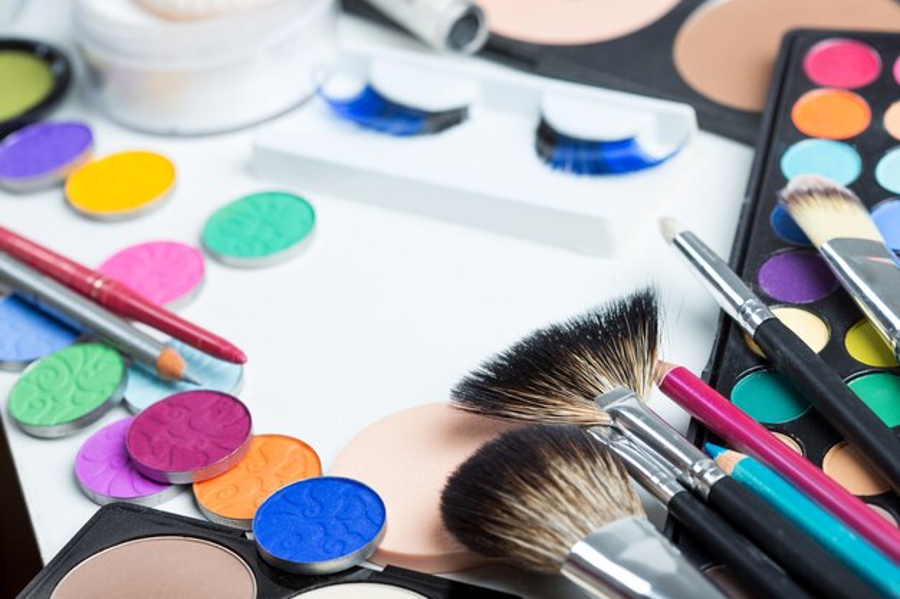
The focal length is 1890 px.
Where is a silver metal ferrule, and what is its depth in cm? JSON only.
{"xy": [660, 438], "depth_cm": 35.9}
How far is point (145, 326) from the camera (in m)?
0.437
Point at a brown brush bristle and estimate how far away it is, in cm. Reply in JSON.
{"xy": [536, 496], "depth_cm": 34.4}
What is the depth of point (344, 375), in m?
0.420
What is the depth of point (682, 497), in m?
0.346
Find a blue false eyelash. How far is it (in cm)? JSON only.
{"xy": [393, 114], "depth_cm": 49.5}
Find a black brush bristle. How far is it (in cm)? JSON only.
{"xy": [570, 365], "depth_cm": 37.7}
